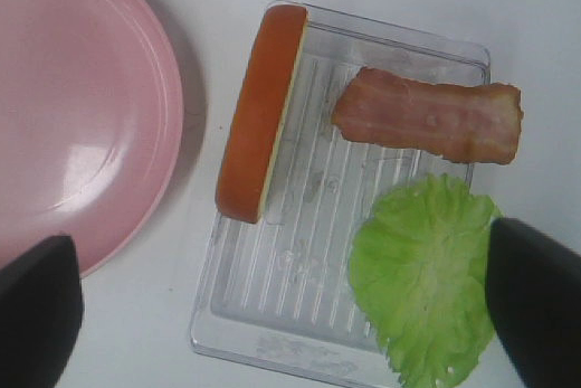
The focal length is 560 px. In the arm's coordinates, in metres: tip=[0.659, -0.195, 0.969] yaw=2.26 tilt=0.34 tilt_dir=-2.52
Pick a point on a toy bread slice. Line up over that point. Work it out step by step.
Toy bread slice: at (259, 113)
Spot straight below the gripper: (263, 193)
Offset right in the picture ≈ -0.002 m
Offset up in the picture ≈ 0.032 m
Picture right, in the arm's axes = (cos(yaw), sin(yaw)) = (cos(2.26), sin(2.26)) = (-0.636, 0.772)
Picture up, in the arm's axes = (-sin(yaw), cos(yaw)) = (-0.772, -0.636)
Move = offset right × picture right + offset up × picture up = -0.002 × (-0.636, 0.772) + 0.032 × (-0.772, -0.636) = (-0.023, -0.022) m
Target = tip + move = (0.659, -0.195) + (-0.023, -0.022) = (0.636, -0.217) m
Distance to move = √((-0.023)² + (-0.022)²) = 0.032 m
Lined up already (within 0.02 m)? 0.032 ≥ 0.02, so no
